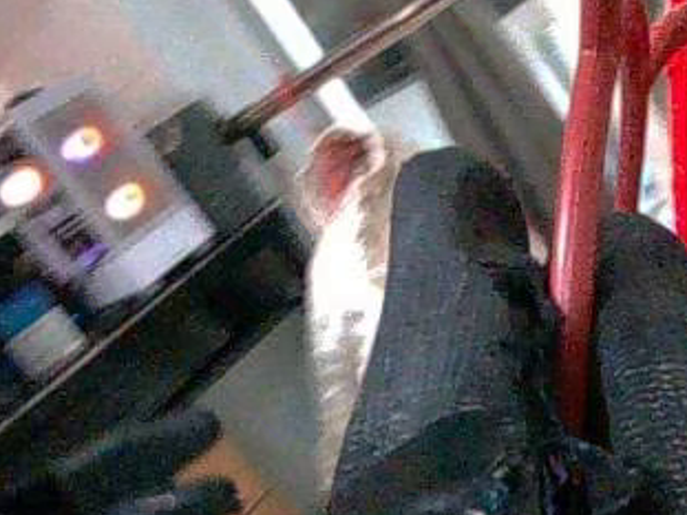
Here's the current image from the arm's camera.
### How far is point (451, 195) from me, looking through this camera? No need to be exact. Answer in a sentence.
The range from the camera to point (451, 195) is 8 cm.

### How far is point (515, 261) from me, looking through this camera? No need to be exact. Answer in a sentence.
The range from the camera to point (515, 261) is 7 cm.

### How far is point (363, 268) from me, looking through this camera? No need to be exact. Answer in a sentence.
The range from the camera to point (363, 268) is 70 cm.

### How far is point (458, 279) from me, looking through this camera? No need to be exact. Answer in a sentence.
The range from the camera to point (458, 279) is 7 cm.

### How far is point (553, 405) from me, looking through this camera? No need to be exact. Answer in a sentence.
The range from the camera to point (553, 405) is 6 cm.

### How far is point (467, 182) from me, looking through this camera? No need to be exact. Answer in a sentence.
The range from the camera to point (467, 182) is 8 cm.

